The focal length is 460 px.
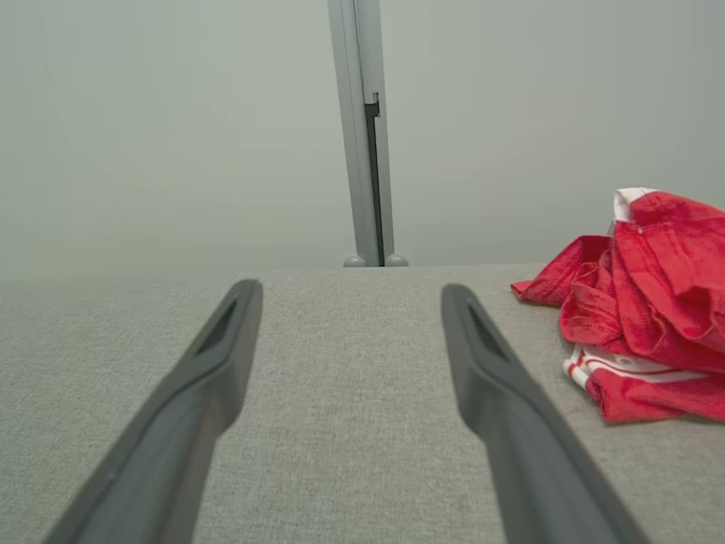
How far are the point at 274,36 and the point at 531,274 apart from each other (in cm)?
48.2

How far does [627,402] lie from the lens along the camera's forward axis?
0.812 feet

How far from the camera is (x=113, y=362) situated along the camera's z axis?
0.341 metres

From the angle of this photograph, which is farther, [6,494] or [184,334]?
[184,334]

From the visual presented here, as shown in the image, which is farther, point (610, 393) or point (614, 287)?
point (614, 287)

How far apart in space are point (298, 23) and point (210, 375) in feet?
2.154

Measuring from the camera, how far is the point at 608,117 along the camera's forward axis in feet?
2.027

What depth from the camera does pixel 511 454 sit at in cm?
7.0

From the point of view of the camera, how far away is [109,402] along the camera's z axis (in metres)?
0.300

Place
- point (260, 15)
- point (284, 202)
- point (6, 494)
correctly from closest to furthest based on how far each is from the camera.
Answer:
point (6, 494)
point (260, 15)
point (284, 202)

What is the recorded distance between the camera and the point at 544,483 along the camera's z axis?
0.063 meters

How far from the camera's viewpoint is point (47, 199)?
2.691ft

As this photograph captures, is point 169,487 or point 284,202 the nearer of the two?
point 169,487

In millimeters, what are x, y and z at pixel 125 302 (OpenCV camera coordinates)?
(-232, 30, 439)

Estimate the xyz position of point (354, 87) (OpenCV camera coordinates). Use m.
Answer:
(-0.013, -0.267, 0.654)

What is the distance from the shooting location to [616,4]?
555mm

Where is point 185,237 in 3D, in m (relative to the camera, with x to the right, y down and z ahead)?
(-0.320, -0.063, 0.813)

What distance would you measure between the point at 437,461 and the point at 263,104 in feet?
1.955

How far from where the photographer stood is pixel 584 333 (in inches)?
11.37

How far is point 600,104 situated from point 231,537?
65.6cm

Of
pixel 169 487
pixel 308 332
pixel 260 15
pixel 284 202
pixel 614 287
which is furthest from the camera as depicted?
pixel 284 202

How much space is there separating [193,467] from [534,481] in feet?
0.163

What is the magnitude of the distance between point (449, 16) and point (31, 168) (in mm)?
752
